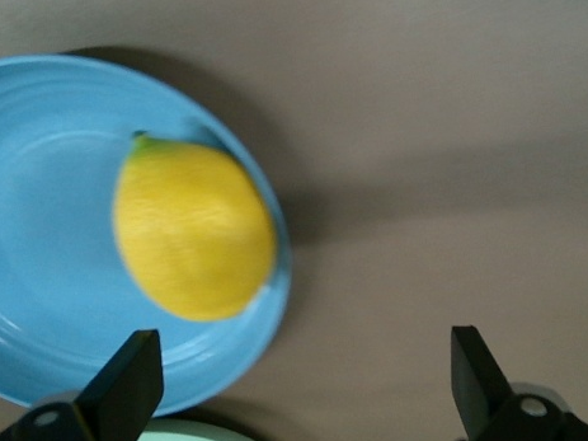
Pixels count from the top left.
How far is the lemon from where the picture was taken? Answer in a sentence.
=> I'd estimate 8.0 in.
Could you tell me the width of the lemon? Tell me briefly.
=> About 2.8 in, judging by the image.
